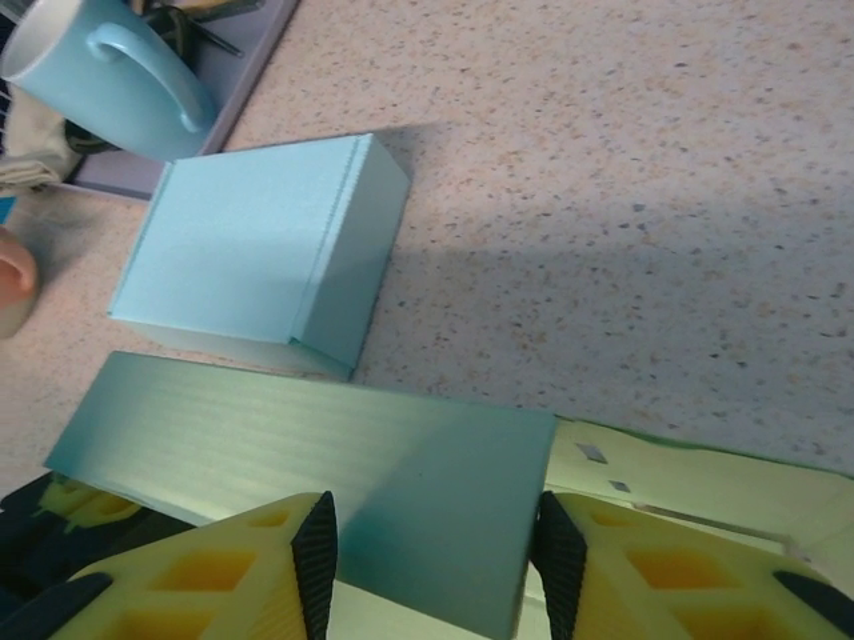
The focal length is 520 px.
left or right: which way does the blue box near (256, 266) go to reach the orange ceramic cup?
left
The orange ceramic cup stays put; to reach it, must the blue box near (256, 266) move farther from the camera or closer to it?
farther
